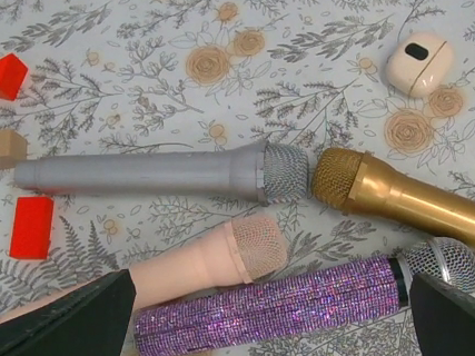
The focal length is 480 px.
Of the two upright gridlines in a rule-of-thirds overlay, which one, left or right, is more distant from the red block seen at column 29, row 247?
right
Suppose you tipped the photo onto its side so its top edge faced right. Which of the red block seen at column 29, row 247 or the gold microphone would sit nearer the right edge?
the gold microphone
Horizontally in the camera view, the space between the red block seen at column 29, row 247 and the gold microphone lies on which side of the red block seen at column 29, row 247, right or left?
right
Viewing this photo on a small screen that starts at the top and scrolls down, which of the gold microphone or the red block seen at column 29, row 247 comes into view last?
the red block
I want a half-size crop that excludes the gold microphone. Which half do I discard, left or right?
right
